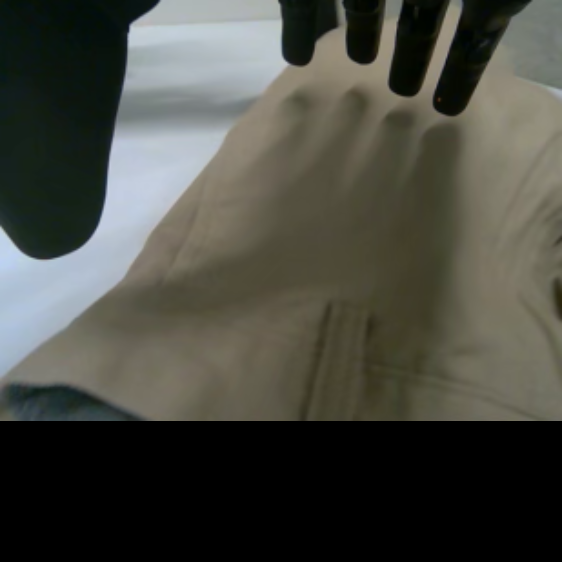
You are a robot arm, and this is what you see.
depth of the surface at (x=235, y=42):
659 mm.
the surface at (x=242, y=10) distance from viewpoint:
770 mm.
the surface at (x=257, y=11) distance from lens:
795 mm.
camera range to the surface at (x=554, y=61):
607 mm.
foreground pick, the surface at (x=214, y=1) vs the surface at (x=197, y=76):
The surface at (x=197, y=76).
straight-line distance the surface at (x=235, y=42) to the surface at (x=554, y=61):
512 mm.
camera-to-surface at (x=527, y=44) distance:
626 mm.
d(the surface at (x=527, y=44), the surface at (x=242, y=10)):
513 mm.
